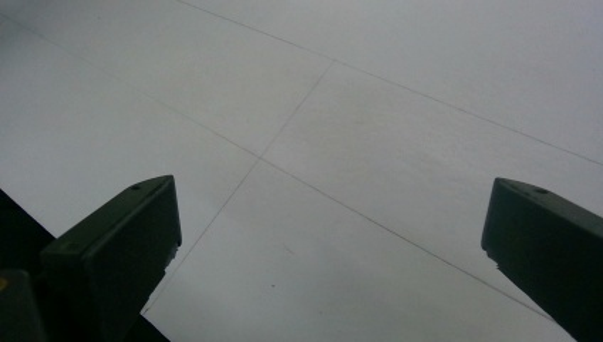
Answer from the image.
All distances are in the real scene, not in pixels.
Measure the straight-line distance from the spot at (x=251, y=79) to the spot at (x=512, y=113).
around 18 centimeters
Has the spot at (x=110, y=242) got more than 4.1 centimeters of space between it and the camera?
yes
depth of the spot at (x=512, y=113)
around 19 centimeters
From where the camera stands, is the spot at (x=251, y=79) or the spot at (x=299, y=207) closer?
the spot at (x=299, y=207)
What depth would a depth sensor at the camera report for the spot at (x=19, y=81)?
around 25 centimeters
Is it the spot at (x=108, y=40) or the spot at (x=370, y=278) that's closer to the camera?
the spot at (x=370, y=278)
